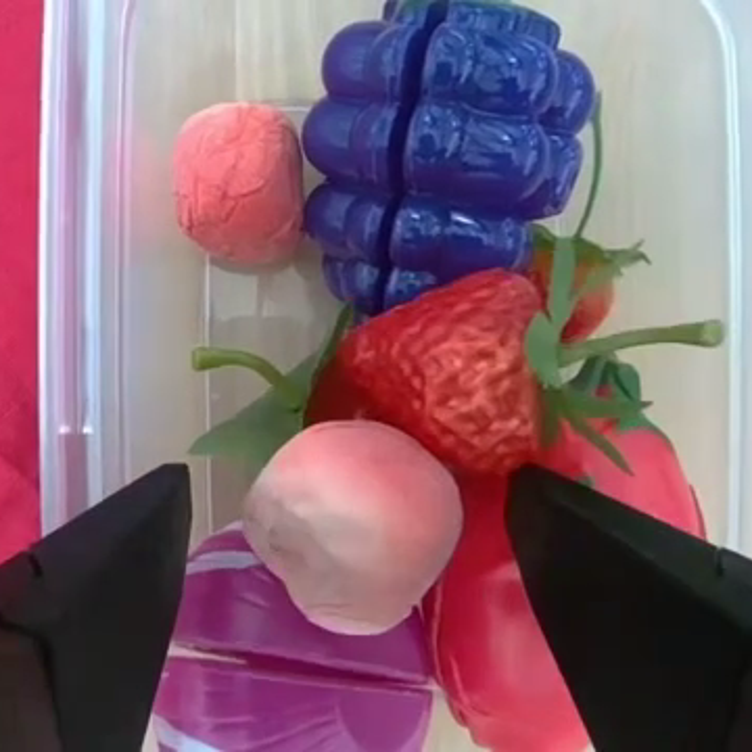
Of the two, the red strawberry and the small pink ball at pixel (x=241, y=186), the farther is the small pink ball.
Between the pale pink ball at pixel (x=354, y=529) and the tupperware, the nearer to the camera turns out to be the pale pink ball.
